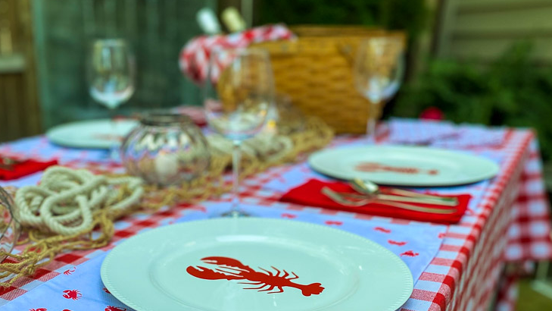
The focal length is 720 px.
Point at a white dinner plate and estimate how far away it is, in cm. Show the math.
Position in the image: (256, 278)
Edges: (101, 271), (412, 282)
Span in the image = √((412 - 101)² + (282 - 271)²) = 311 px
Actual span ≈ 28.7 cm
Distance = focal length · actual span / span in the image = 720 · 28.7 / 311 = 66.4 cm
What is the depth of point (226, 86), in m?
0.874
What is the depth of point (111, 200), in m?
0.910
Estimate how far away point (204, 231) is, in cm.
77.5
